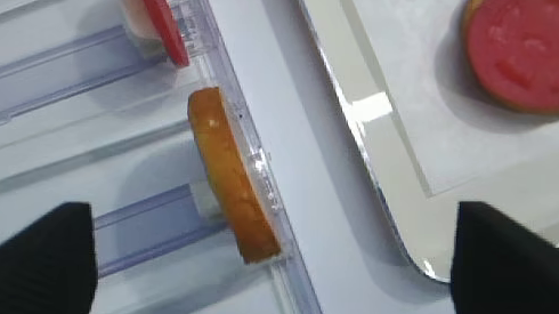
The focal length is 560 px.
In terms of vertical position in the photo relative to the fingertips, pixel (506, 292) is further down.
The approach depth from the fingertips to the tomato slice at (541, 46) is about 21.7 cm.
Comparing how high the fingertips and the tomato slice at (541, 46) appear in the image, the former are lower.
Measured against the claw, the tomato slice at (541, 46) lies right.
